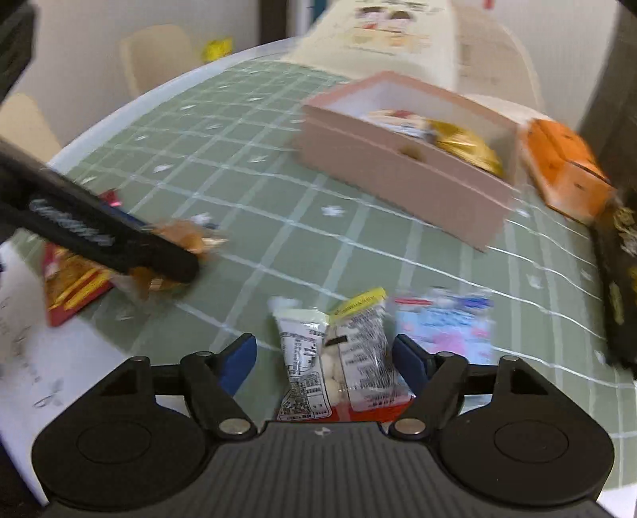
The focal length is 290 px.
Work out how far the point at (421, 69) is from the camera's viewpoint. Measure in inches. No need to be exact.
The depth is 17 in.
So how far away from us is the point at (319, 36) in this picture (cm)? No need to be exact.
51 cm from the camera.
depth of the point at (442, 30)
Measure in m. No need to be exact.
Estimated at 0.40 m.
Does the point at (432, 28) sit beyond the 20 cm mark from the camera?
yes
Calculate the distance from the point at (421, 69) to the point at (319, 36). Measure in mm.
249 mm
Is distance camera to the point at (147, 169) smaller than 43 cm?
yes
